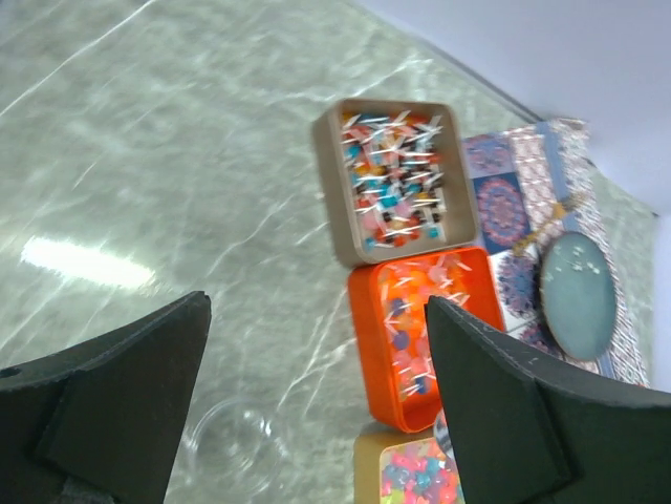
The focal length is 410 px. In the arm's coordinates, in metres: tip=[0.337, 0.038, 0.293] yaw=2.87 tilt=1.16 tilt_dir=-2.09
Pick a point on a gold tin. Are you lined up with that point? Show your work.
Gold tin: pixel (360, 467)
Spot straight below the gripper: (184, 325)
Gap right in the image ≈ 0.196 m
Gap up in the image ≈ -0.147 m
Image right, in the arm's axes = (cos(yaw), sin(yaw)) = (cos(2.87), sin(2.87)) = (-0.963, 0.268)
Image up, in the arm's axes = (-sin(yaw), cos(yaw)) = (-0.268, -0.963)
Move = gap right × image right + gap up × image up = 0.196 × (-0.963, 0.268) + (-0.147) × (-0.268, -0.963) = (-0.149, 0.194) m
Goal = tip + move = (0.337, 0.038) + (-0.149, 0.194) = (0.188, 0.232) m
Distance to move = √((-0.149)² + 0.194²) = 0.245 m
Lined up (within 0.02 m)? 0.245 ≥ 0.02, so no
